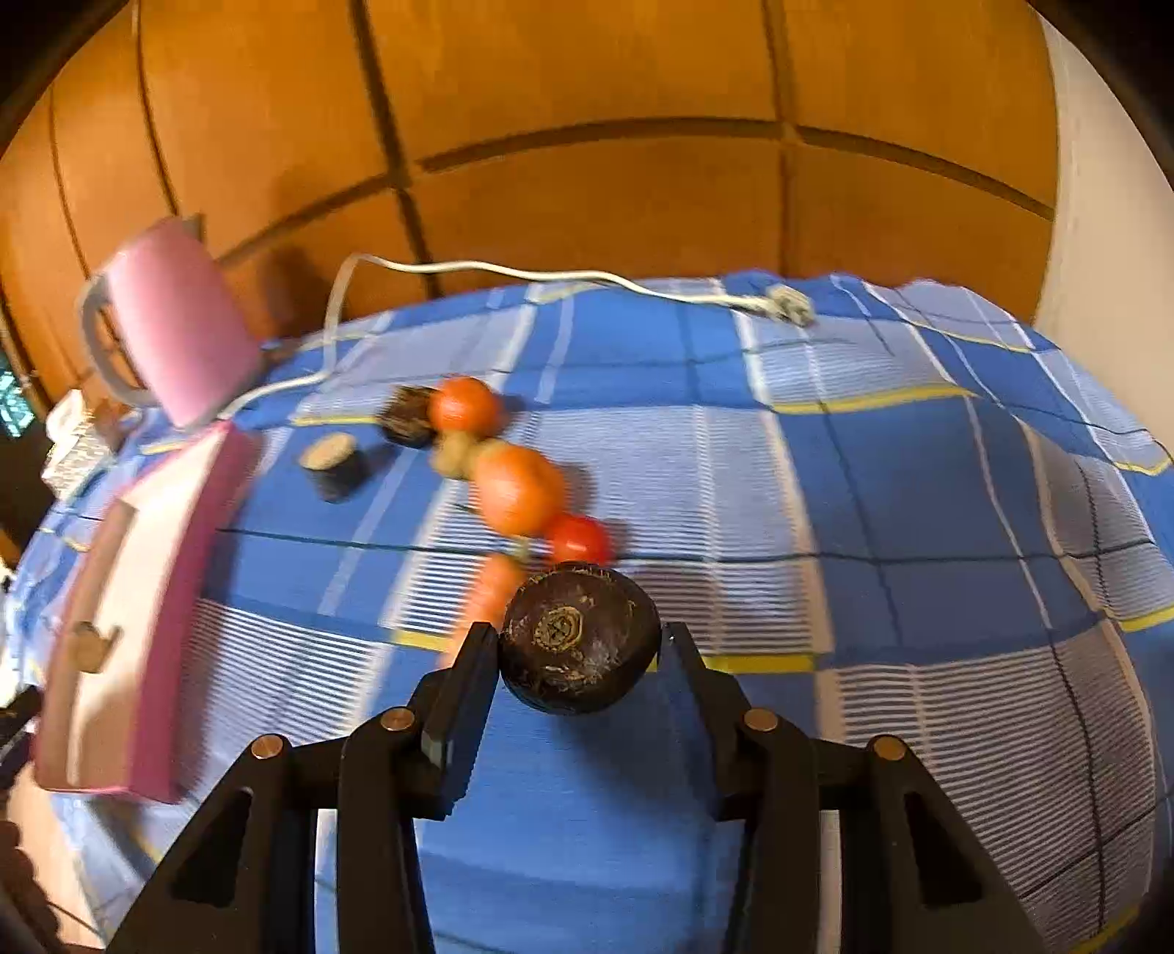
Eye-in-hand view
Relative to the pink kettle, the tomato near column 580, row 538 in camera depth is closer.
Which way the pink kettle moves to reach the tomato near column 580, row 538, left or right in the image: right.
In the photo, the dark round fruit near column 580, row 634 appears, relative to the pink kettle, more to the right.
For the dark round fruit near column 580, row 634 versus the pink kettle in the camera frame, the vertical direction is down.
